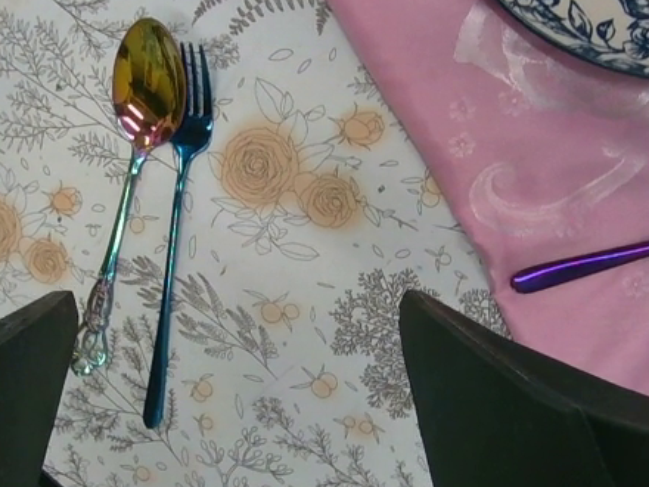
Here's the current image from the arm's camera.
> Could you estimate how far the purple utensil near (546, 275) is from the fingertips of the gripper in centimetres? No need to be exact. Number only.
18
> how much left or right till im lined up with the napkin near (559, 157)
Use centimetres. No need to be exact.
14 right
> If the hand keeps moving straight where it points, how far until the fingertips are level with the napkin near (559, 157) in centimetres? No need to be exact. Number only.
11
